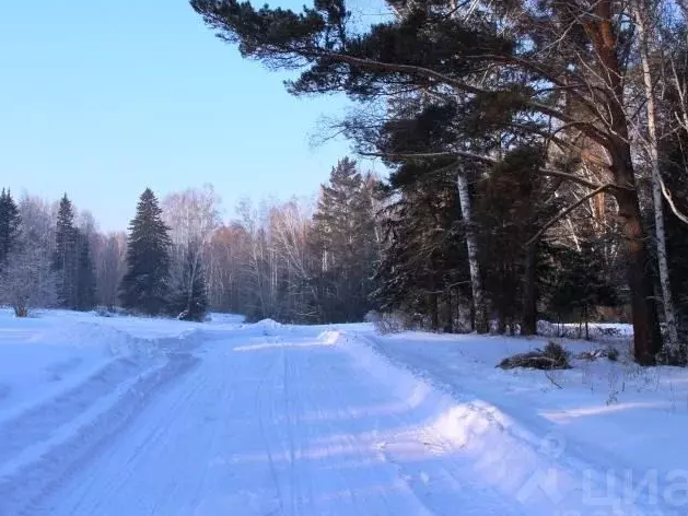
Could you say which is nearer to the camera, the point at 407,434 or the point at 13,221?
the point at 407,434

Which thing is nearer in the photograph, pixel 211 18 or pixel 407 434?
pixel 407 434

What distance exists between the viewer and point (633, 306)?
13.7 meters

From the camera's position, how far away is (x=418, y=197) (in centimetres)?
2304

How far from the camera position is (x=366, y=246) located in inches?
1979

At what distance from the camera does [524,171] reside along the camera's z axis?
12.4 m

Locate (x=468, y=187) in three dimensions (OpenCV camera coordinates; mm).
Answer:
(4076, -2334, 22357)

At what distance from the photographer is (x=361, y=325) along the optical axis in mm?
34753

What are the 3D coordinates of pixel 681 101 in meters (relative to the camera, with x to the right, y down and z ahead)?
(5.65, -2.64, 11.51)

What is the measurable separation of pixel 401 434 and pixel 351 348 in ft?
35.7

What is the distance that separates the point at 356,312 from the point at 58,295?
3305cm

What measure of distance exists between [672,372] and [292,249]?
53484 mm

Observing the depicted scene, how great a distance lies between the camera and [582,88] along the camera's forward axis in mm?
13387

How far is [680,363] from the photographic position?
13.2 m

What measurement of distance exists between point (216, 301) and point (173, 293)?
23.2m

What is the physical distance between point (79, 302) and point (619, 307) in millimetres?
56672

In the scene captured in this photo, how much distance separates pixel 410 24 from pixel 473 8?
3329 mm

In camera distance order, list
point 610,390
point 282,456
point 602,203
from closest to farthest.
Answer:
1. point 282,456
2. point 610,390
3. point 602,203

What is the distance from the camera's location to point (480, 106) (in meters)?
11.8

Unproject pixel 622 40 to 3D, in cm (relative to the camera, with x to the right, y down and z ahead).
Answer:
(597, -467, 1461)

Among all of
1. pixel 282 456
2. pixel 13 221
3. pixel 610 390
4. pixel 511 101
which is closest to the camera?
pixel 282 456

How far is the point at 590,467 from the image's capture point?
5.52 metres

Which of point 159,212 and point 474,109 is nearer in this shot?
point 474,109
